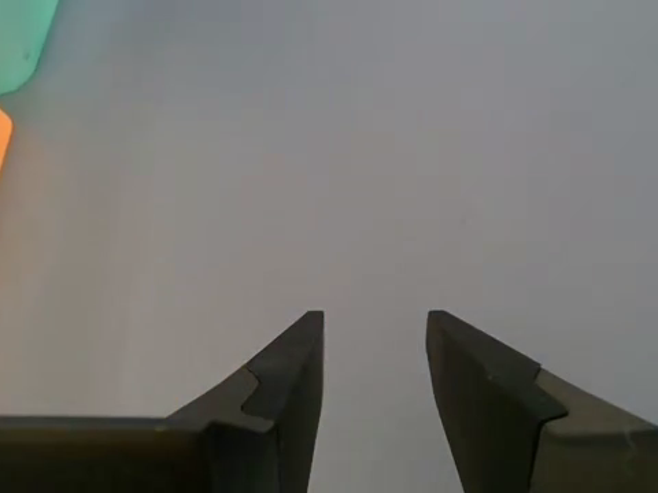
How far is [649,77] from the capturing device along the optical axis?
17.4 cm

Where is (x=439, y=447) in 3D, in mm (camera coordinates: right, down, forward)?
(38, 69, 150)

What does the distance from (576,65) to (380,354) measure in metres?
0.147

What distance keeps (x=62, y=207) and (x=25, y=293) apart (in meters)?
0.054

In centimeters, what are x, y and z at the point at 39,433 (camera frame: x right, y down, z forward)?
(-2.3, 1.5, 3.5)

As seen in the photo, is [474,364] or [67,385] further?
[67,385]

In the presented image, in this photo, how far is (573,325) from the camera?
15.1cm

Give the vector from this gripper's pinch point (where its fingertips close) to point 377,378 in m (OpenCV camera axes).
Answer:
(0.007, 0.029, 0.057)

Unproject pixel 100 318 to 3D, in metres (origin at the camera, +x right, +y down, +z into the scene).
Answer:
(-0.115, 0.036, 0.223)

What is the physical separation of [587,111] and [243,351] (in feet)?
0.567

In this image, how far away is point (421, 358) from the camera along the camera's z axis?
16.3 cm

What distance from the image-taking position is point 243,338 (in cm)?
19.1

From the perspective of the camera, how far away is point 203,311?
20.3 centimetres

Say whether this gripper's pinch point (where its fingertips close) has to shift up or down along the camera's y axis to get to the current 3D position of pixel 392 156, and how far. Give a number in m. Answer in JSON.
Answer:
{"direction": "up", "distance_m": 0.061}

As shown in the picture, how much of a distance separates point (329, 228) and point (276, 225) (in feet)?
0.088

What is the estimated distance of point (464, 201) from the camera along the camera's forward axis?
0.181 m

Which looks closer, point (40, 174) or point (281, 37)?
point (281, 37)

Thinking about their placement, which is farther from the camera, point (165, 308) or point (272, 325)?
point (165, 308)

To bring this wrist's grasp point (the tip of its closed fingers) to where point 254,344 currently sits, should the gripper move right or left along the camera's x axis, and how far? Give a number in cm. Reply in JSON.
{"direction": "left", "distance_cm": 4.3}

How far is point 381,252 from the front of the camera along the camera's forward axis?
185 millimetres

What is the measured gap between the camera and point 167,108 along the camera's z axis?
0.265 meters

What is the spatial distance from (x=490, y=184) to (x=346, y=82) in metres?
0.093

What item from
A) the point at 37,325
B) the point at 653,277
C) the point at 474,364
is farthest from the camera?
the point at 37,325

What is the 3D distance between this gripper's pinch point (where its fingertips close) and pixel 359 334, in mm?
67

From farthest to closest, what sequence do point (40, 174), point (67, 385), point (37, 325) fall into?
point (40, 174) → point (37, 325) → point (67, 385)

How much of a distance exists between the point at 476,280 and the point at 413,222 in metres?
0.035

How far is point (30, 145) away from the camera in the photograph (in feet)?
0.978
